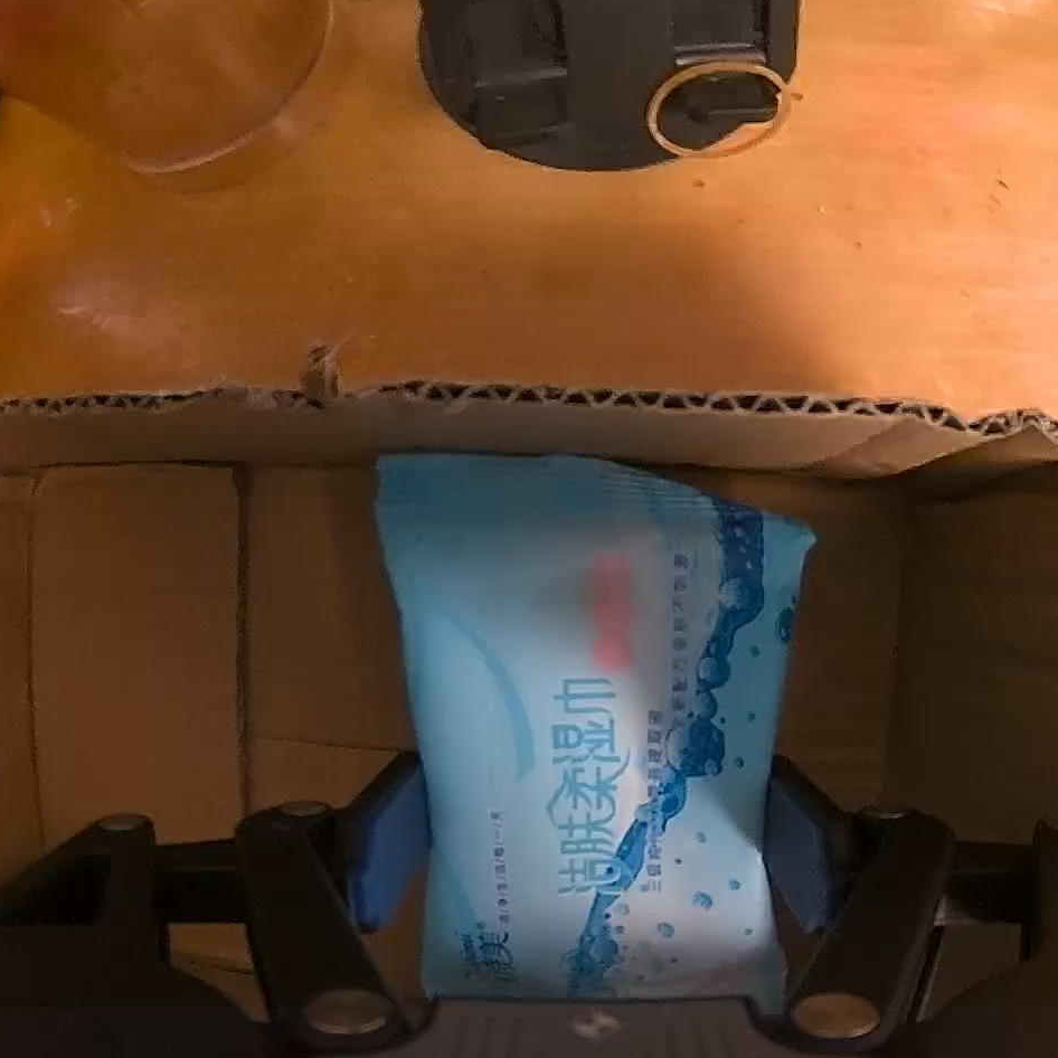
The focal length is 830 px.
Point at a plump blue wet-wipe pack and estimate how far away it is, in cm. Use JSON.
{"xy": [596, 621], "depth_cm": 13.1}
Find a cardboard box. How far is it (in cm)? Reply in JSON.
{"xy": [68, 611], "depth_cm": 17.7}
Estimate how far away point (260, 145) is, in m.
0.171
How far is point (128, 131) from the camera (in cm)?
14.4
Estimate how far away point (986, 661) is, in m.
0.136
